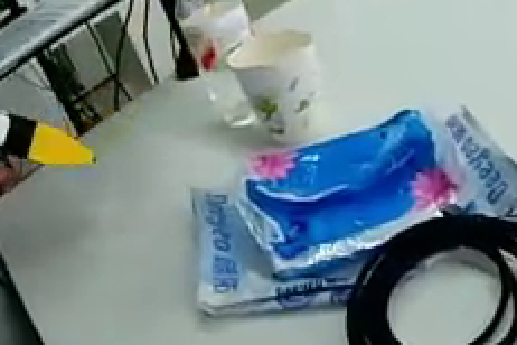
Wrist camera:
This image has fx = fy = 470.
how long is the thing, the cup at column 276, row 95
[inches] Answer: ~3.8 inches
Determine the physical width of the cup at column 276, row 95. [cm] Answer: ~6.1 centimetres
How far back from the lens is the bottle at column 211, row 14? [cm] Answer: ~38.9 centimetres
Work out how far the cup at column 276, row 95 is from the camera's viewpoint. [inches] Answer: ~14.5 inches
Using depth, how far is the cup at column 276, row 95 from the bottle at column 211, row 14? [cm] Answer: ~9.4 centimetres
